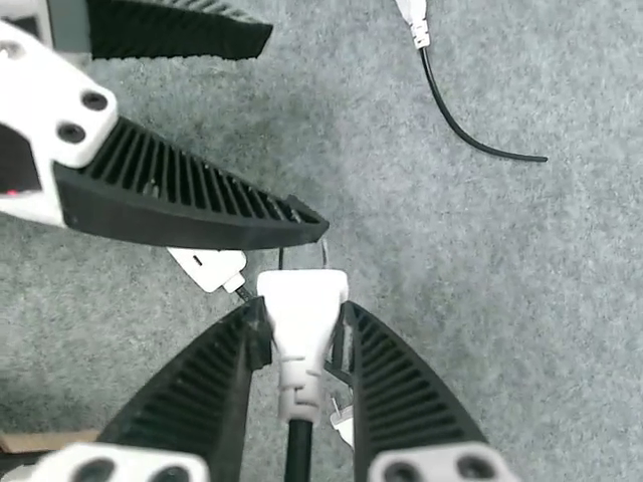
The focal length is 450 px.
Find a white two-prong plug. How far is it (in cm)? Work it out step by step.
Location: (300, 327)
Edges: (303, 269), (303, 419)
Size in the image = 419 − 269 = 150 px
Physical size ≈ 4.2 cm
Depth = focal length × physical size / size in the image = 450 × 4.2 / 150 = 12.6 cm
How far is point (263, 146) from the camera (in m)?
0.278
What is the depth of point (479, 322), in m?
0.318
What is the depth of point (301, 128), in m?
0.283
